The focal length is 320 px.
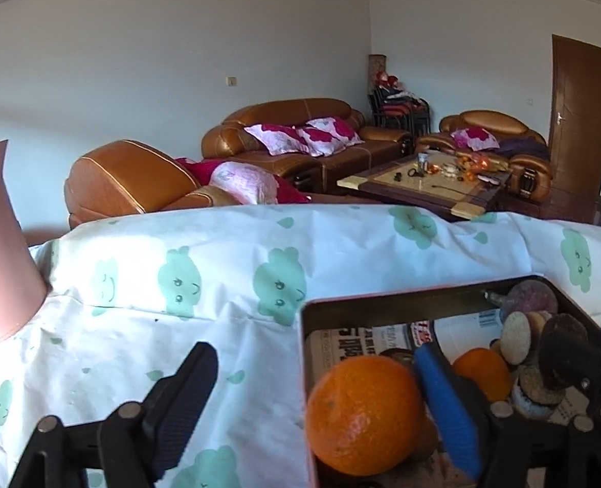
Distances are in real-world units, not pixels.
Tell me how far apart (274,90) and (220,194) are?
2.26 meters

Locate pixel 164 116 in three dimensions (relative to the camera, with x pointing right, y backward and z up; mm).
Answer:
(-1079, -2171, 1018)

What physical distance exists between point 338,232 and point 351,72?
4225mm

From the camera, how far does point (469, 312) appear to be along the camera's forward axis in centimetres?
21.5

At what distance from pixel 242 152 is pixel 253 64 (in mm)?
1066

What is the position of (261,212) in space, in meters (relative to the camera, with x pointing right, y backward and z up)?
(-0.035, -0.280, 0.028)

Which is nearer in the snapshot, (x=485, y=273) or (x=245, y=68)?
(x=485, y=273)

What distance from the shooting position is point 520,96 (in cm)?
292.4

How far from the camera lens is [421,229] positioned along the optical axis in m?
0.25

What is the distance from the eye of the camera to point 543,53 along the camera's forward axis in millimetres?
2467

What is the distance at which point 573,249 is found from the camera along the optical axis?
8.48 inches

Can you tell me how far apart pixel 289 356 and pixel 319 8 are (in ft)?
13.30

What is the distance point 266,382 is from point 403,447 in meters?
0.12

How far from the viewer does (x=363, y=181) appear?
5.440 feet

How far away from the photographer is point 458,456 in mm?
62

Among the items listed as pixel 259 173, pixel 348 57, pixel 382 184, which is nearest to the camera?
pixel 259 173

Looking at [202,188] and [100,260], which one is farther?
[202,188]

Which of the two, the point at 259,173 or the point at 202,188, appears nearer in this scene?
the point at 202,188

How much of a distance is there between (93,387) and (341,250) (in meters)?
0.23

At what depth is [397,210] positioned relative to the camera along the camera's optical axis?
273mm

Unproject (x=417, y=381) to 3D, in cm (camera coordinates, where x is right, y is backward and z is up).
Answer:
(4.2, -9.9, -4.9)

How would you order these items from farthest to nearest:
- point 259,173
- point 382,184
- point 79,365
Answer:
point 382,184, point 259,173, point 79,365

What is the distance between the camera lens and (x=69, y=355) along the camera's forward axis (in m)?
0.21
